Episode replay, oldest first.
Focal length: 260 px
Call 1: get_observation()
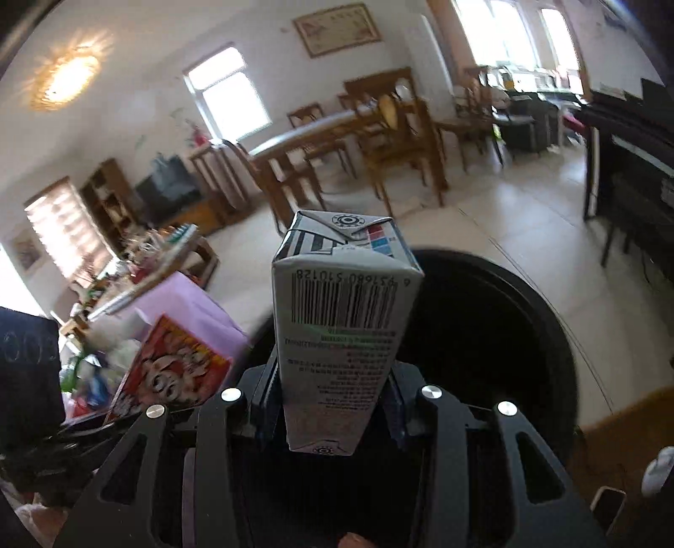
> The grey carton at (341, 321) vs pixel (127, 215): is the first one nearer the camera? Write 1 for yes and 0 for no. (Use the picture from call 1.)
1
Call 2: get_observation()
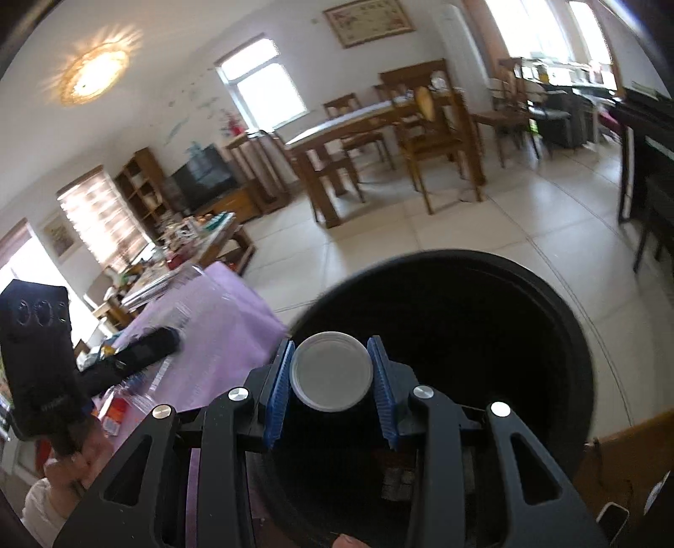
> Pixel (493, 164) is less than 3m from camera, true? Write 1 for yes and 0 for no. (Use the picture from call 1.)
1
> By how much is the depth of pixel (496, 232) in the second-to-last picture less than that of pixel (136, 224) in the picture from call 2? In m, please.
2.18
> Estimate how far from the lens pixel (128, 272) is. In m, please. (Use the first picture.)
1.88
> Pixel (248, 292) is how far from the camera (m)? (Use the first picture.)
1.68
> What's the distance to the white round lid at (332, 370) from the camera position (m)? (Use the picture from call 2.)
0.10
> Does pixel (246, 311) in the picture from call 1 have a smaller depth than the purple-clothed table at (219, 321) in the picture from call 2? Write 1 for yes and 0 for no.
0
